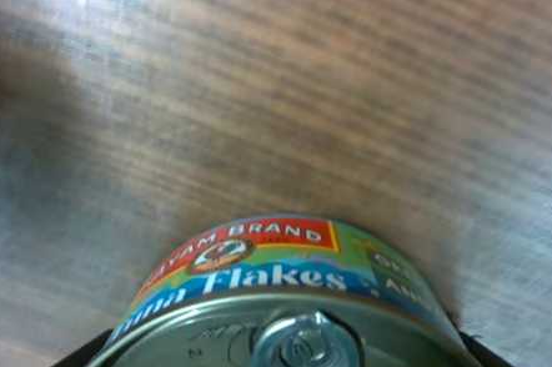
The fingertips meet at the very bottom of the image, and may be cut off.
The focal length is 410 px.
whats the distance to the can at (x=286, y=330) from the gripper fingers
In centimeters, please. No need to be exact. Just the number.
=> 3
